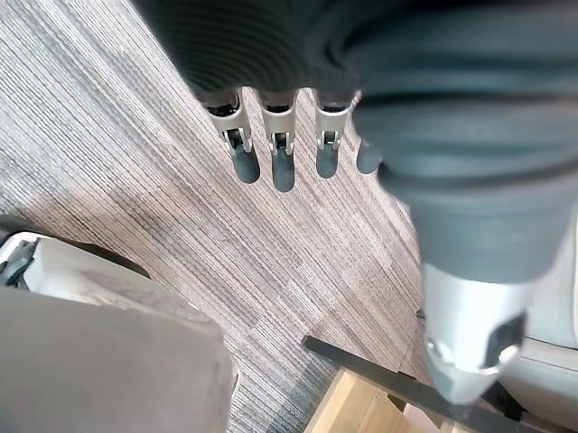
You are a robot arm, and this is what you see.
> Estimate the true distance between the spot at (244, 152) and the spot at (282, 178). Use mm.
25 millimetres
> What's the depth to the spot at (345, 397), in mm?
409 millimetres
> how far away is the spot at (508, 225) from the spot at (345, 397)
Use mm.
451 millimetres
